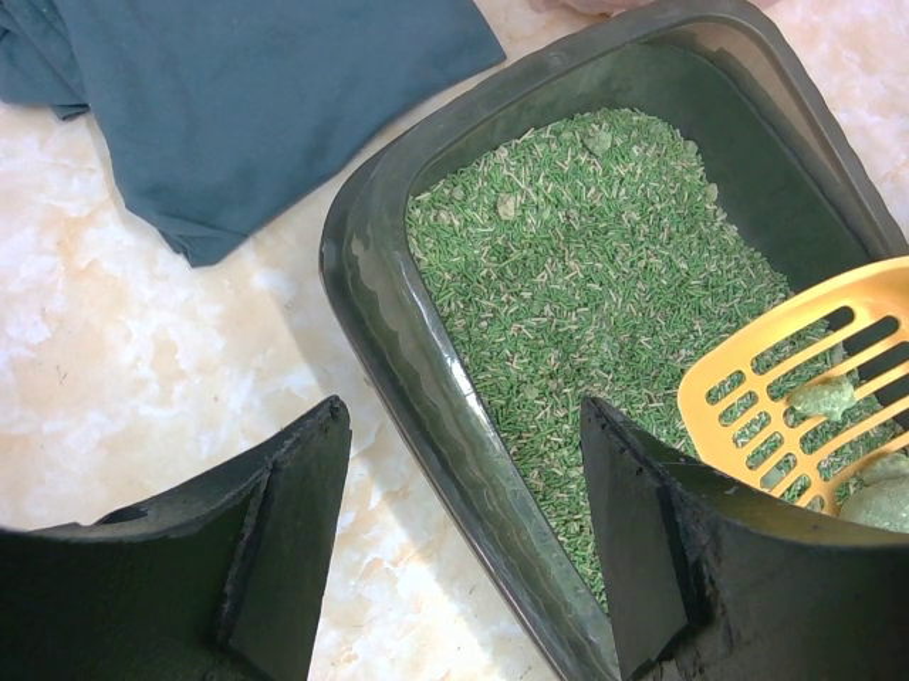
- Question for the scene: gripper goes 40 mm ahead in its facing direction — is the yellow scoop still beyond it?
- Yes
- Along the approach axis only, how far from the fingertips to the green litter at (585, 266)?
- Looks like 150 mm.
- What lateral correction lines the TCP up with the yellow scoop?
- 138 mm right or so.
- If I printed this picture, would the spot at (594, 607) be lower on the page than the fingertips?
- Yes.
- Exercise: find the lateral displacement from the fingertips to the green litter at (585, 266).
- For the green litter at (585, 266): 67 mm right.
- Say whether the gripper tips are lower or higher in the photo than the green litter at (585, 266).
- The gripper tips are lower in the photo.
